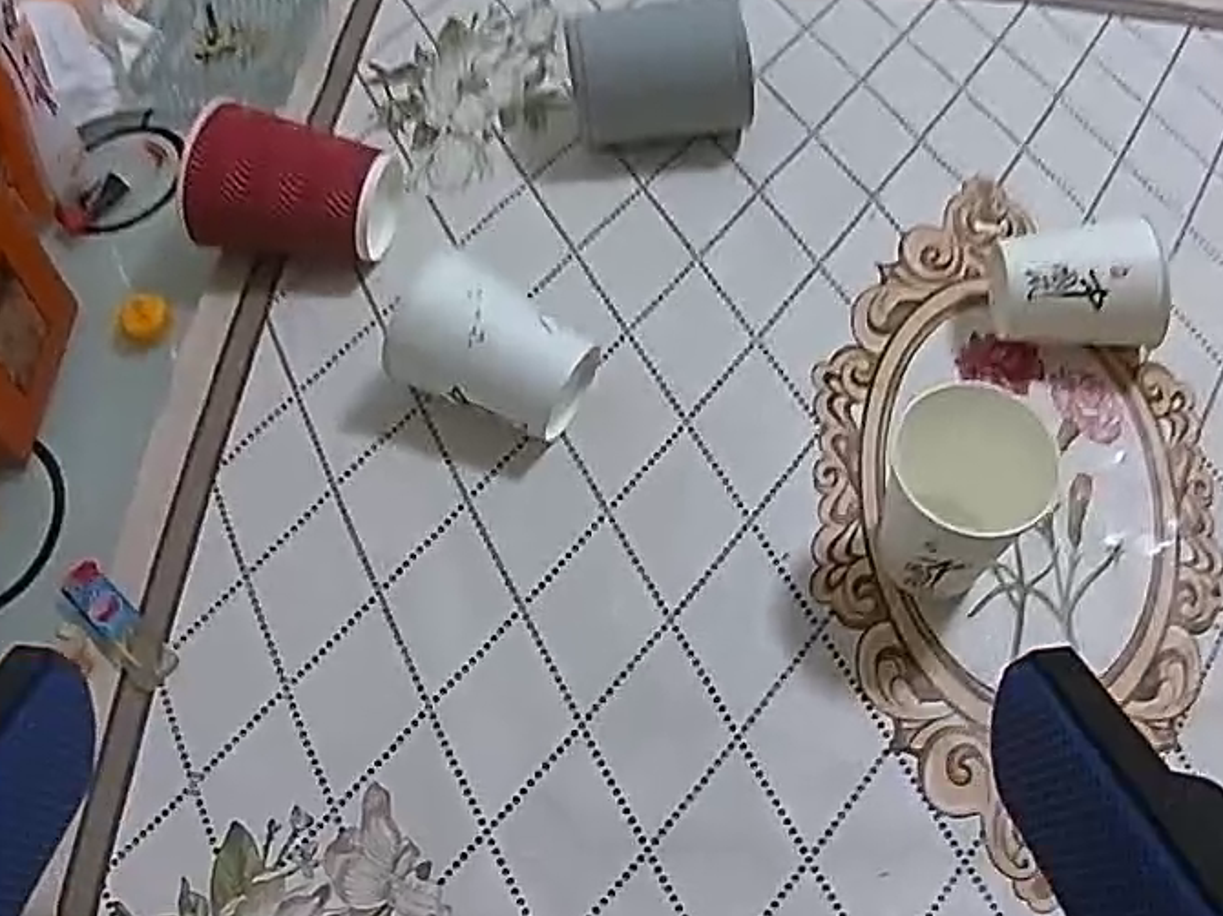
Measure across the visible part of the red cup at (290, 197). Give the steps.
Physical span ≈ 7.4 cm
Opposite edges: (282, 254), (301, 122)
Span in the image = √((301 − 282)² + (254 − 122)²) = 133 px
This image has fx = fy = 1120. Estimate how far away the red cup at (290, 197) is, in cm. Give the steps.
Depth = focal length × physical span ÷ span in the image = 1120 × 7.4 ÷ 133 = 62.3 cm
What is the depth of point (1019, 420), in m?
0.44
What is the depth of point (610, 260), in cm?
62.8
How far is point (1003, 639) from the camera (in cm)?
47.2
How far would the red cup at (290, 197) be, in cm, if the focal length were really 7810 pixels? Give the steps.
Depth = focal length × physical span ÷ span in the image = 7810 × 7.4 ÷ 133 = 434.5 cm
